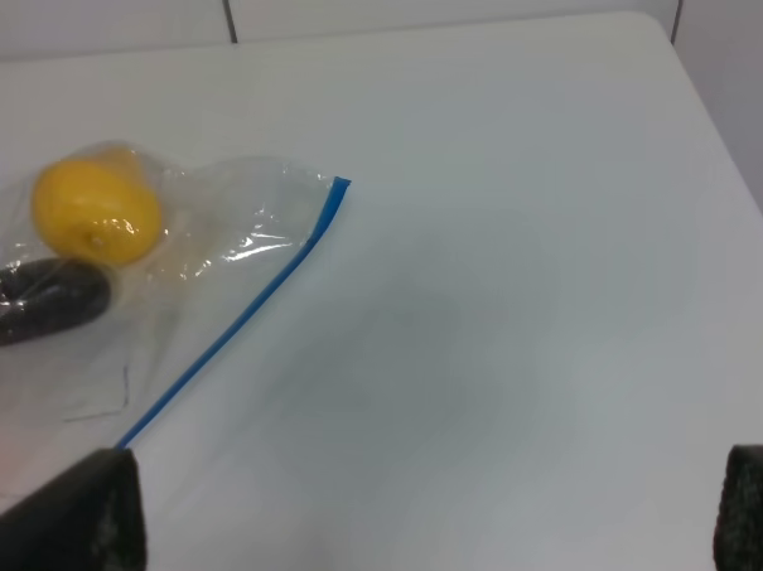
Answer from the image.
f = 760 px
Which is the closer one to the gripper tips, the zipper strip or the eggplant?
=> zipper strip
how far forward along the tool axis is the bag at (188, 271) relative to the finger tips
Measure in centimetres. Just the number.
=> 39
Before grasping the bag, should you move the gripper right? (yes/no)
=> No
